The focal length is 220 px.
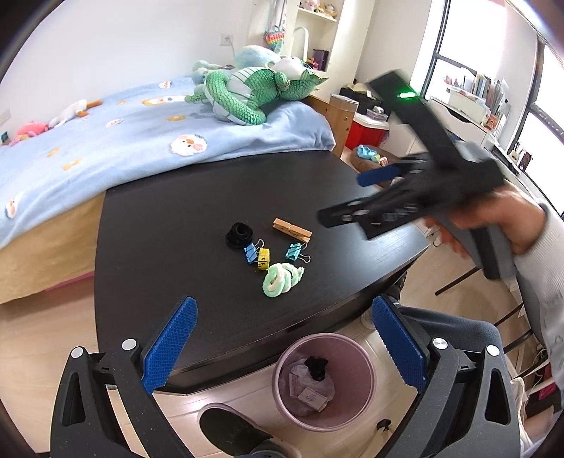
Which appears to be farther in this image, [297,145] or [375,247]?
[297,145]

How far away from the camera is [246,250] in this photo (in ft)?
0.973

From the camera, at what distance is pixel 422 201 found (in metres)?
0.122

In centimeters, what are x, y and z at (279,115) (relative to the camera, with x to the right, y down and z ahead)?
(-1.6, -35.4, 55.0)

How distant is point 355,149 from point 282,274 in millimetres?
1449

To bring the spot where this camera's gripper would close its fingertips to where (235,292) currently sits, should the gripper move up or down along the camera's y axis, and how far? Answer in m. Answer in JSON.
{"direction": "down", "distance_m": 0.032}

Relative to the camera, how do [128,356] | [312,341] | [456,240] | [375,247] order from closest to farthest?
1. [128,356]
2. [456,240]
3. [375,247]
4. [312,341]

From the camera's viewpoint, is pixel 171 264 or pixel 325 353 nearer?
pixel 171 264

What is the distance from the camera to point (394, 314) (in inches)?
3.43

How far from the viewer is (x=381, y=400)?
47.3 centimetres

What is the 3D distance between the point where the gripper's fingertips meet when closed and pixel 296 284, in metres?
0.150

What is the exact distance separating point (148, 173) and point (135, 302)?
0.948 ft

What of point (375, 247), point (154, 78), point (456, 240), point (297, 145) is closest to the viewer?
point (456, 240)

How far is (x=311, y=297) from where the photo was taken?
26.7cm

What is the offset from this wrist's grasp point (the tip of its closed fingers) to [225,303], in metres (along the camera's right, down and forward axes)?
(-0.069, 0.042, 0.113)

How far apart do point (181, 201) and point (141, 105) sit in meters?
0.802

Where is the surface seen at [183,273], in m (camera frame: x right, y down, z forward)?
(-0.132, 0.046, 0.259)

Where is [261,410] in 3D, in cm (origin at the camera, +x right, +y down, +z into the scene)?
(-6.0, 45.1, 43.6)

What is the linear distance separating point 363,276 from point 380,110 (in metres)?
1.596

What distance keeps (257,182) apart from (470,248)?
374 millimetres

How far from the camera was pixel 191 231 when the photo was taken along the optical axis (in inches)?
12.09

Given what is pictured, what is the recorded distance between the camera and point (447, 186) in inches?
4.23

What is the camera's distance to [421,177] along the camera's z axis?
124 millimetres

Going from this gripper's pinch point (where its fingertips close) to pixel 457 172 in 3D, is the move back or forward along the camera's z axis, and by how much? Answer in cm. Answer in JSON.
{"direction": "back", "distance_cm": 2.6}

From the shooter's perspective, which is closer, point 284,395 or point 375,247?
point 375,247

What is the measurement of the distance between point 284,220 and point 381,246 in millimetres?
175

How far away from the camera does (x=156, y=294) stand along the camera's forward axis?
230mm
